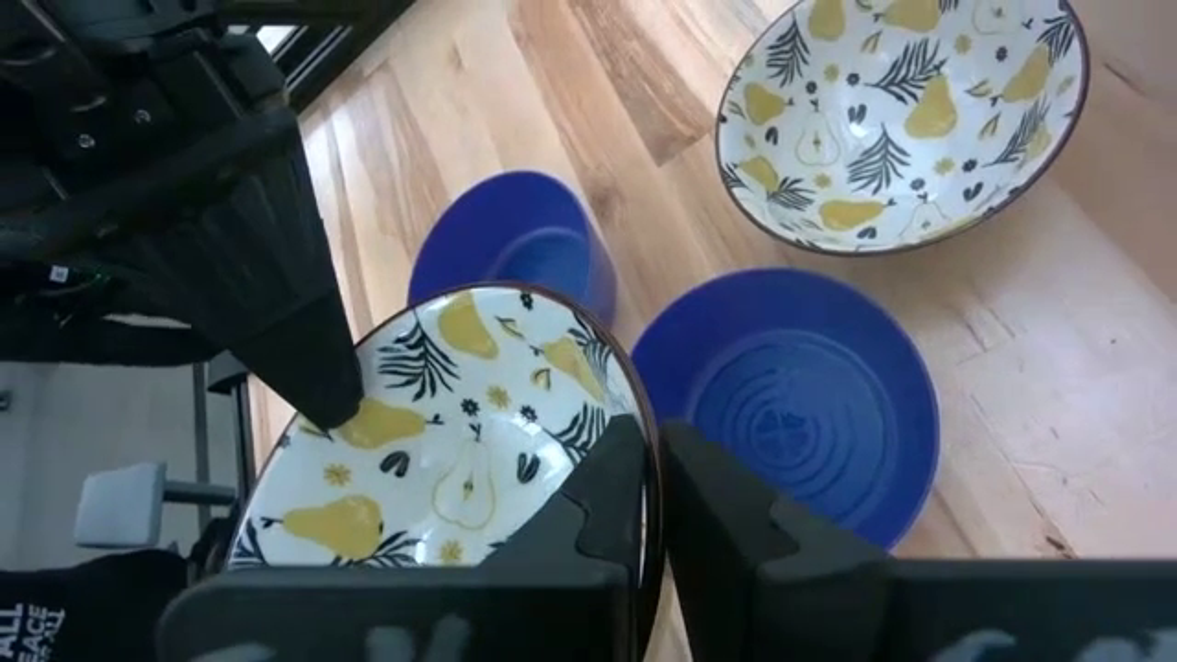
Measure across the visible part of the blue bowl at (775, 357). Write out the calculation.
Physical size ≈ 10.9 cm
Edges: (671, 304), (937, 462)
Size in pixels = √((937 − 671)² + (462 − 304)²) = 309 px
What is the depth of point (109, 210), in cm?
12.0
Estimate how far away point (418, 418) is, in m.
0.167
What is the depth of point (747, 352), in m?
0.268
